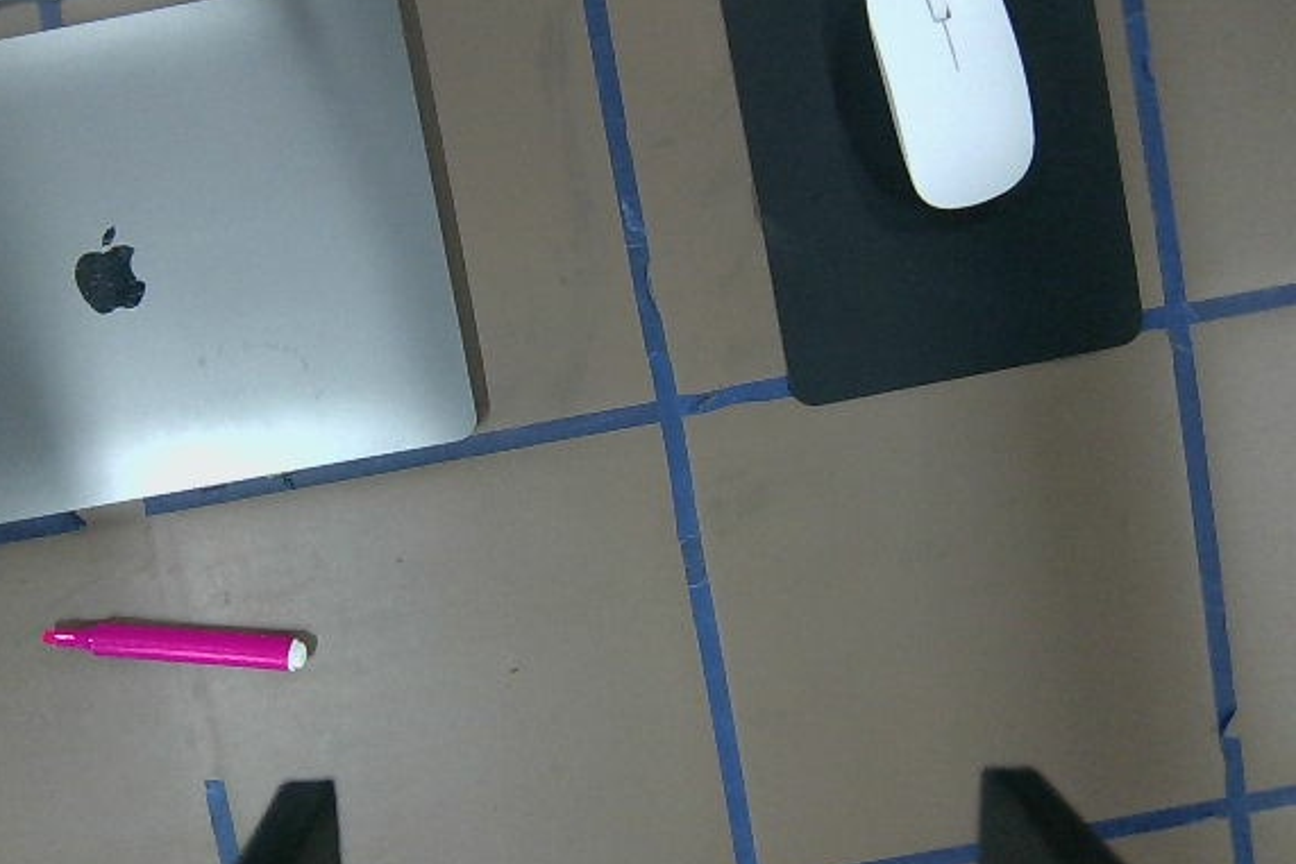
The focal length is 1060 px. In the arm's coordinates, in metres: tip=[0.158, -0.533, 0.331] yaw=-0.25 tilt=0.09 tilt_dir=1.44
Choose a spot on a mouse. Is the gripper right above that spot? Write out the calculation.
Mouse: at (940, 26)
Going straight down, the gripper lands at: (610, 521)
Gap right in the image ≈ 0.145 m
Gap up in the image ≈ 0.215 m
Image right, in the arm's axes = (cos(yaw), sin(yaw)) = (cos(-0.25), sin(-0.25)) = (0.969, -0.247)
Image up, in the arm's axes = (-sin(yaw), cos(yaw)) = (0.247, 0.969)
Move = gap right × image right + gap up × image up = 0.145 × (0.969, -0.247) + 0.215 × (0.247, 0.969) = (0.194, 0.173) m
Goal = tip + move = (0.158, -0.533) + (0.194, 0.173) = (0.352, -0.360) m
Distance to move = √(0.194² + 0.173²) = 0.260 m
Lined up (within 0.02 m)? 0.260 ≥ 0.02, so no
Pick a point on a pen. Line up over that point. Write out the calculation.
Pen: at (107, 638)
Going straight down, the gripper lands at: (610, 521)
Gap right in the image ≈ -0.238 m
Gap up in the image ≈ -0.050 m
Image right, in the arm's axes = (cos(yaw), sin(yaw)) = (cos(-0.25), sin(-0.25)) = (0.969, -0.247)
Image up, in the arm's axes = (-sin(yaw), cos(yaw)) = (0.247, 0.969)
Move = gap right × image right + gap up × image up = -0.238 × (0.969, -0.247) + (-0.050) × (0.247, 0.969) = (-0.243, 0.010) m
Goal = tip + move = (0.158, -0.533) + (-0.243, 0.010) = (-0.085, -0.523) m
Distance to move = √((-0.243)² + 0.010²) = 0.243 m
Lined up before moving (within 0.02 m)? 0.243 ≥ 0.02, so no
